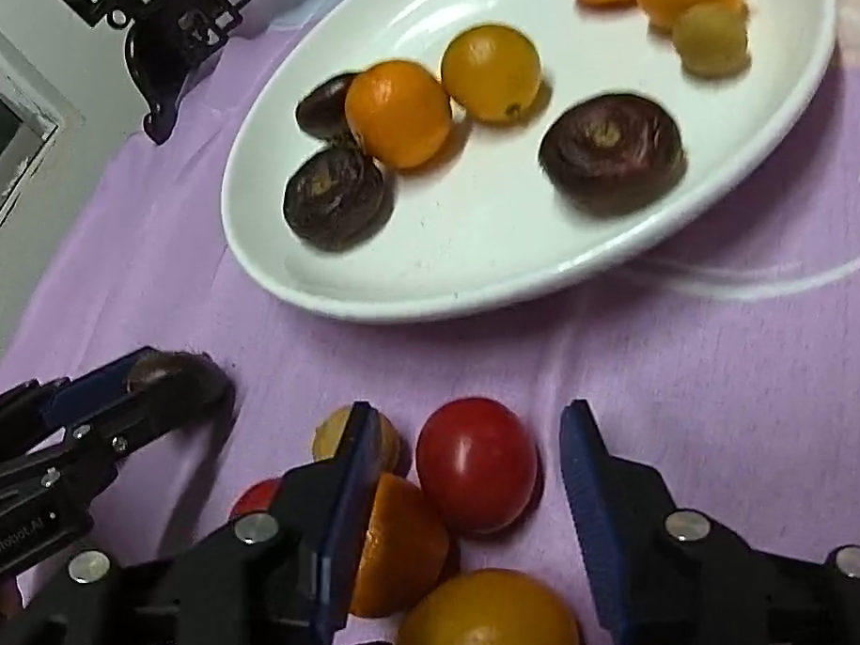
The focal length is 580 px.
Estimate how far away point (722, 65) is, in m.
0.165
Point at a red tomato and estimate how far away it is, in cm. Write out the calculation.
Location: (473, 453)
Opposite edges: (428, 496), (528, 431)
Size in pixels = √((528 - 428)² + (496 - 431)²) = 119 px
Real size ≈ 2.8 cm
Depth = focal length · real size / size in pixels = 580 · 2.8 / 119 = 13.6 cm
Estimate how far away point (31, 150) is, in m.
1.075
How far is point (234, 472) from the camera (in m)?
0.188
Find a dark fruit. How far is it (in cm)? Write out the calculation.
Location: (337, 198)
Opposite edges: (294, 233), (380, 166)
Size in pixels = √((380 - 294)² + (233 - 166)²) = 109 px
Real size ≈ 4.0 cm
Depth = focal length · real size / size in pixels = 580 · 4.0 / 109 = 21.3 cm
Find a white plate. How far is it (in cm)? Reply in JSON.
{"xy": [478, 232], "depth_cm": 18.5}
